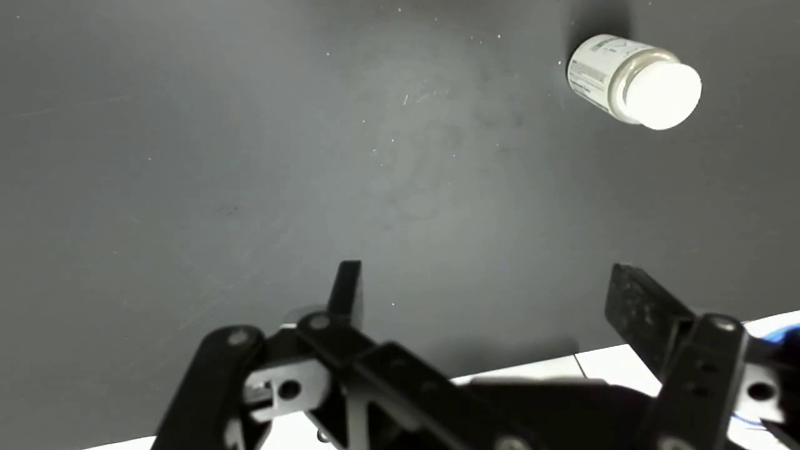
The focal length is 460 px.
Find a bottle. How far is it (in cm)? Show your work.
Position in the image: (604, 71)
Edges: (622, 121), (644, 44)
Apparent size = √((644 − 622)² + (121 − 44)²) = 80 px
Physical size ≈ 5.0 cm
Distance = focal length × physical size / apparent size = 460 × 5.0 / 80 = 28.8 cm
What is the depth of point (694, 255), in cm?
48.8
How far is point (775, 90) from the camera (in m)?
0.404
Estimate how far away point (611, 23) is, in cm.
36.8
